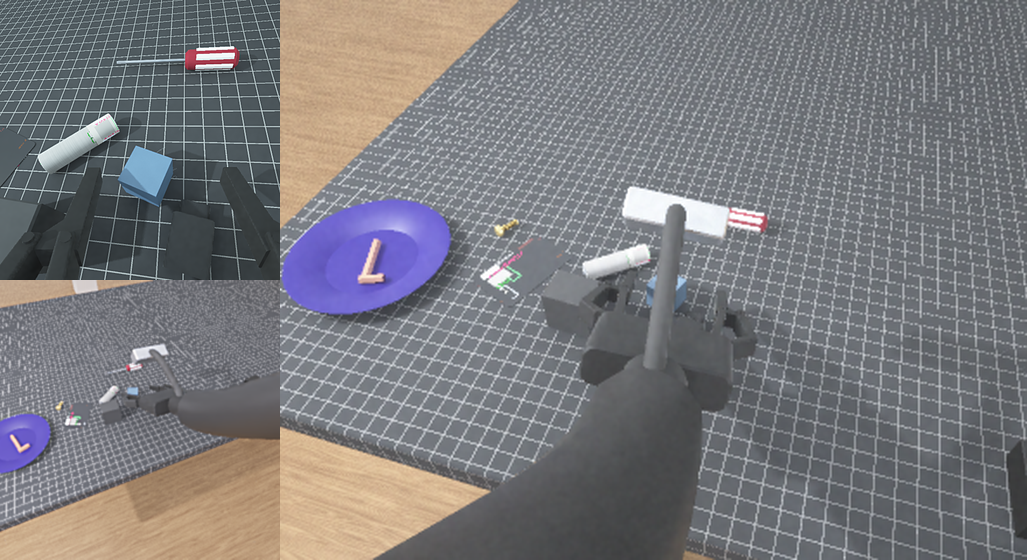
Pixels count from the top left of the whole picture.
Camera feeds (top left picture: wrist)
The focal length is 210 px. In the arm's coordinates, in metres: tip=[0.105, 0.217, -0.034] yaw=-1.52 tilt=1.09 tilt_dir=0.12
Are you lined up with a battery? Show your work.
Battery: at (78, 144)
Where the gripper would land if it went straight down: (161, 175)
Gap right in the image ≈ -0.064 m
Gap up in the image ≈ 0.033 m
Image right, in the arm's axes = (cos(yaw), sin(yaw)) = (cos(-1.52), sin(-1.52)) = (0.051, -0.999)
Image up, in the arm's axes = (-sin(yaw), cos(yaw)) = (0.999, 0.051)
Move = gap right * image right + gap up * image up = -0.064 * (0.051, -0.999) + 0.033 * (0.999, 0.051) = (0.030, 0.066) m
Target = tip + move = (0.105, 0.217) + (0.030, 0.066) = (0.135, 0.283) m
Distance to move = sqrt(0.030^2 + 0.066^2) = 0.072 m
Lined up (within 0.02 m)? 0.072 >= 0.02, so no
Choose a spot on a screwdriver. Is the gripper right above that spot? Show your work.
Screwdriver: at (202, 59)
Where the gripper would land if it went straight down: (161, 175)
Gap right in the image ≈ 0.041 m
Gap up in the image ≈ 0.115 m
Image right, in the arm's axes = (cos(yaw), sin(yaw)) = (cos(-1.52), sin(-1.52)) = (0.051, -0.999)
Image up, in the arm's axes = (-sin(yaw), cos(yaw)) = (0.999, 0.051)
Move = gap right * image right + gap up * image up = 0.041 * (0.051, -0.999) + 0.115 * (0.999, 0.051) = (0.117, -0.035) m
Target = tip + move = (0.105, 0.217) + (0.117, -0.035) = (0.222, 0.182) m
Distance to move = sqrt(0.117^2 + (-0.035)^2) = 0.122 m
Lined up (within 0.02 m)? 0.122 >= 0.02, so no
